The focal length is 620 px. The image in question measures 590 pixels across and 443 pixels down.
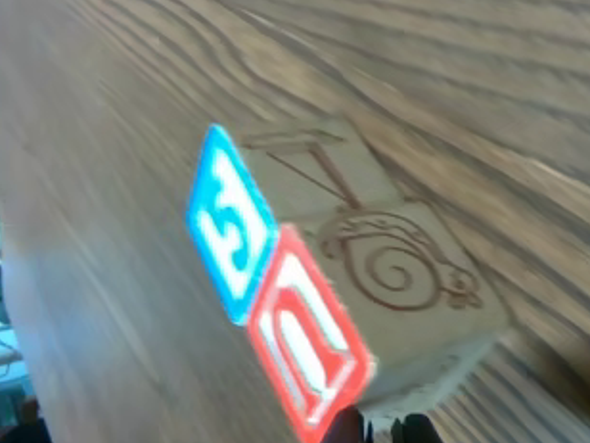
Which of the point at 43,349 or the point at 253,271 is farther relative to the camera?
the point at 43,349

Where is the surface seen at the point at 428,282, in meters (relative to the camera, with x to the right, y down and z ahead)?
(0.023, 0.010, 0.104)

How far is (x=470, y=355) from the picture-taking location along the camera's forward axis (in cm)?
10.6

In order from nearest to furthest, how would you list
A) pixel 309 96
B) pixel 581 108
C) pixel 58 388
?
pixel 581 108 → pixel 309 96 → pixel 58 388

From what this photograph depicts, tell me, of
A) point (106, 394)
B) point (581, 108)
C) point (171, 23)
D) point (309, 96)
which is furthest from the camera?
point (106, 394)

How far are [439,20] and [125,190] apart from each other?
0.675ft

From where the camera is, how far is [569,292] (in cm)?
9.2

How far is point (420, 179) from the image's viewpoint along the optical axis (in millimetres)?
119

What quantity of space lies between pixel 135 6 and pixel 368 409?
19.7cm

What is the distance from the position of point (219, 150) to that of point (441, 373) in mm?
60

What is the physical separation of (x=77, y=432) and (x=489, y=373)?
0.416m

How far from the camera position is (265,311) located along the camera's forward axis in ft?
0.375

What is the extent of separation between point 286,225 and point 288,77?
0.203 ft

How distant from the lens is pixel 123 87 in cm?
27.1

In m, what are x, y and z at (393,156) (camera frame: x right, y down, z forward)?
(0.020, -0.013, 0.125)

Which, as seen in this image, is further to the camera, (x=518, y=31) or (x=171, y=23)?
(x=171, y=23)

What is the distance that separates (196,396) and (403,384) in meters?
0.160

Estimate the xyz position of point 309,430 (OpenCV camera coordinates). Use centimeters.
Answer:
(0.3, 3.5, 10.5)

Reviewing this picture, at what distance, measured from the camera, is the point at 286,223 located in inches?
4.21

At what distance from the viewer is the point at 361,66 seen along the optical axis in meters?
0.130

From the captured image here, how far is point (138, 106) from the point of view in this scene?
25.7 cm

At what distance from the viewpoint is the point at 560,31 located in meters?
0.087

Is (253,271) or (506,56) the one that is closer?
(506,56)
